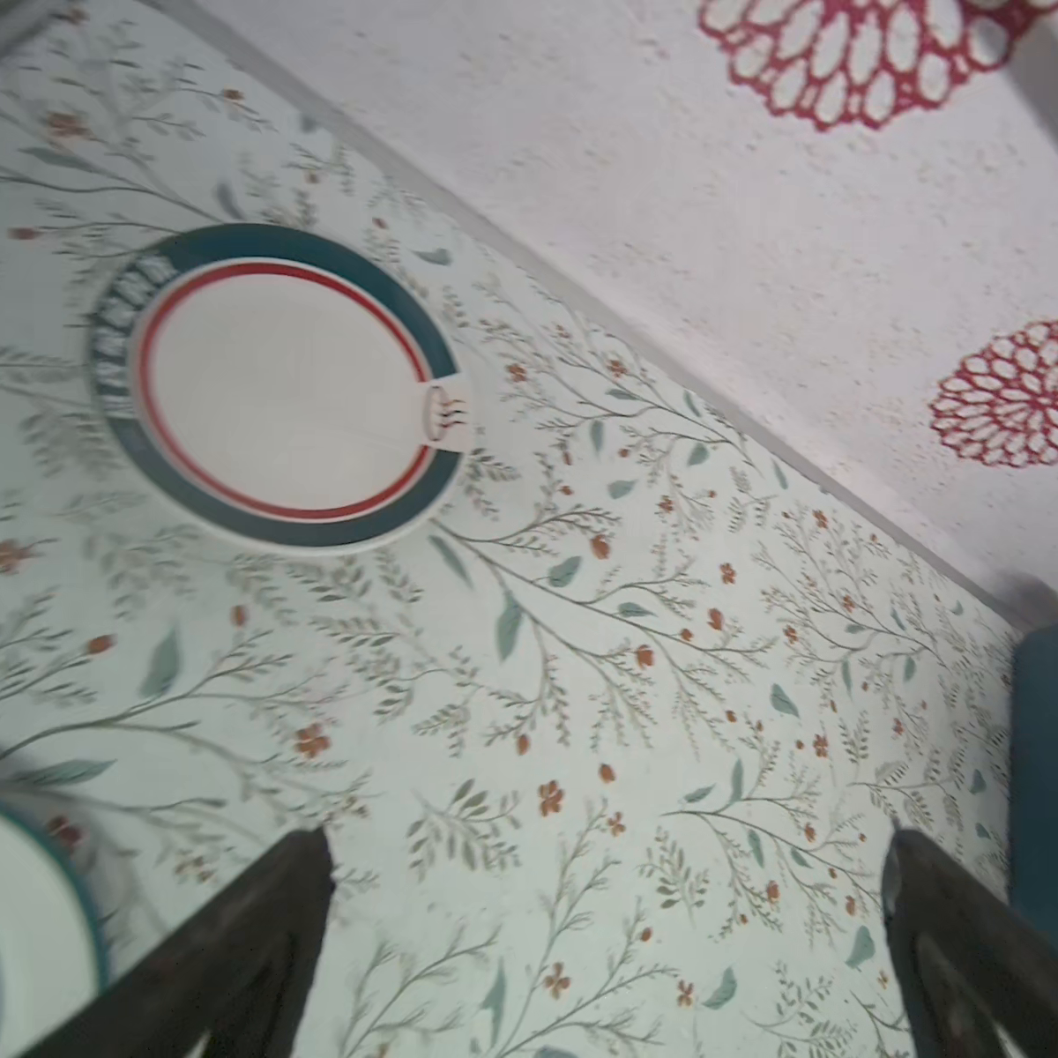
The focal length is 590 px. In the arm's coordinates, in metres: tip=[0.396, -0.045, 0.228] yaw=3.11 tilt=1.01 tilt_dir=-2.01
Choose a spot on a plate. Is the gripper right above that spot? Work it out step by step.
Plate: at (280, 387)
Spot straight below the gripper: (336, 834)
Gap right in the picture ≈ -0.061 m
Gap up in the picture ≈ 0.201 m
Picture right, in the arm's axes = (cos(yaw), sin(yaw)) = (cos(3.11), sin(3.11)) = (-1.000, 0.032)
Picture up, in the arm's axes = (-sin(yaw), cos(yaw)) = (-0.032, -1.000)
Move = gap right · picture right + gap up · picture up = -0.061 · (-1.000, 0.032) + 0.201 · (-0.032, -1.000) = (0.055, -0.203) m
Target = tip + move = (0.396, -0.045) + (0.055, -0.203) = (0.451, -0.248) m
Distance to move = √(0.055² + (-0.203)²) = 0.210 m
Lined up (within 0.02 m)? 0.210 ≥ 0.02, so no
